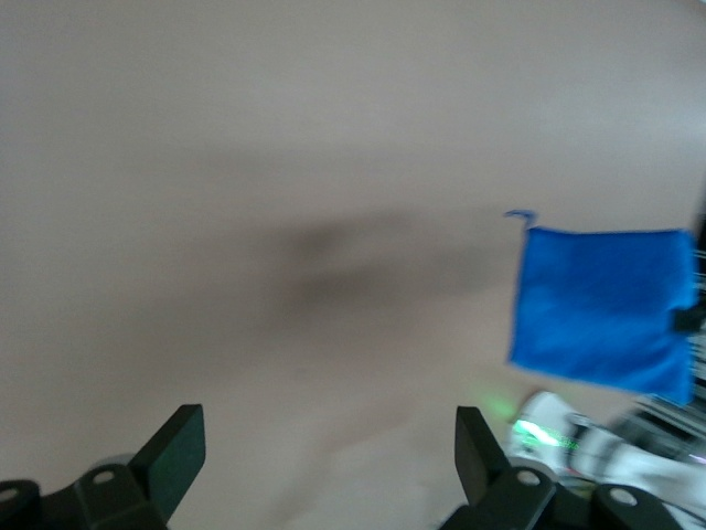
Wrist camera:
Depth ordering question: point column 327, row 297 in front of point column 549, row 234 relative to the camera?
No.
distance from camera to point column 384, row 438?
From the viewpoint of this photo, point column 384, row 438 is 81.0 cm away.
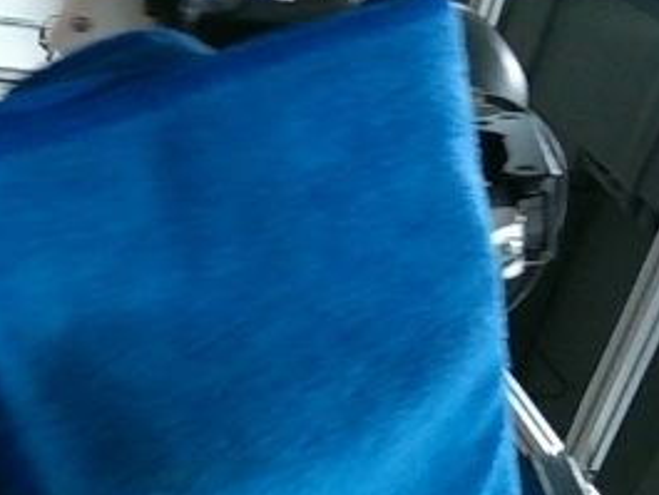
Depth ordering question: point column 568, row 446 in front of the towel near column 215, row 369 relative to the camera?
No.
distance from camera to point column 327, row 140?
From the viewpoint of this photo, point column 327, row 140 is 14.2 cm away.
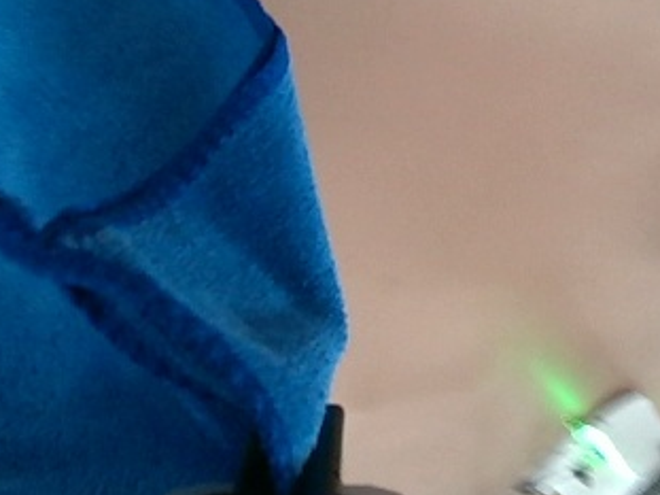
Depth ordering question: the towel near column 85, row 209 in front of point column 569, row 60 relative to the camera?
Yes.
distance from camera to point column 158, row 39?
From the viewpoint of this photo, point column 158, row 39 is 18.9 cm away.
